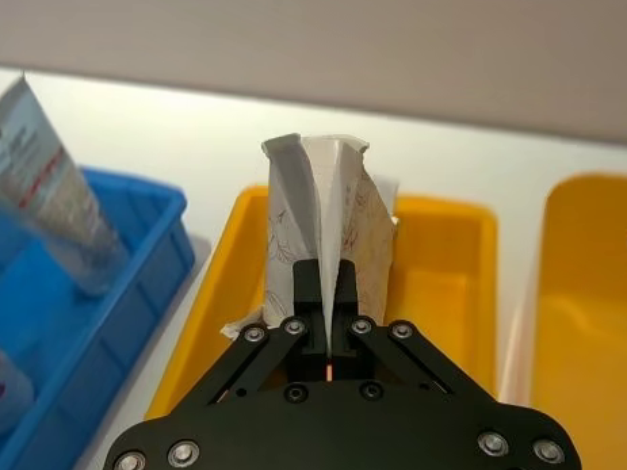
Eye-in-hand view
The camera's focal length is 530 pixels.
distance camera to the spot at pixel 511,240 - 44.6 cm
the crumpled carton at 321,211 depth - 16.7 cm
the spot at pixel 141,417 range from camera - 37.4 cm
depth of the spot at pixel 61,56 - 65.1 cm
